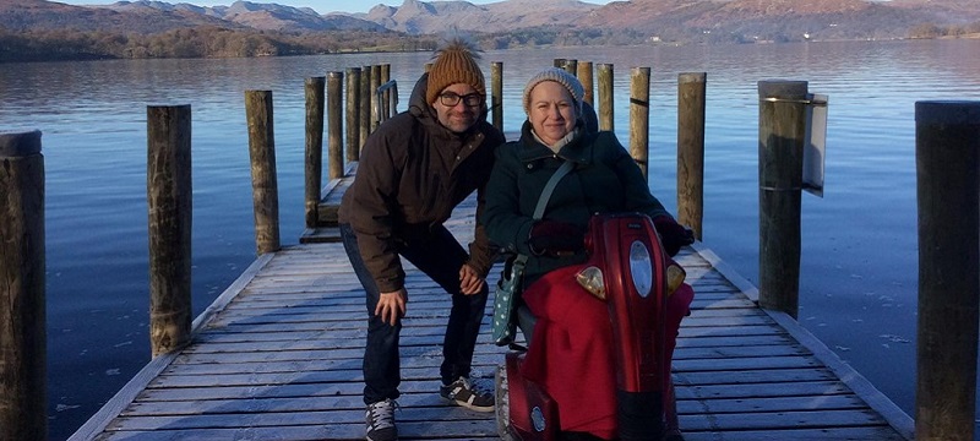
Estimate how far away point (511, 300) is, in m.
3.74
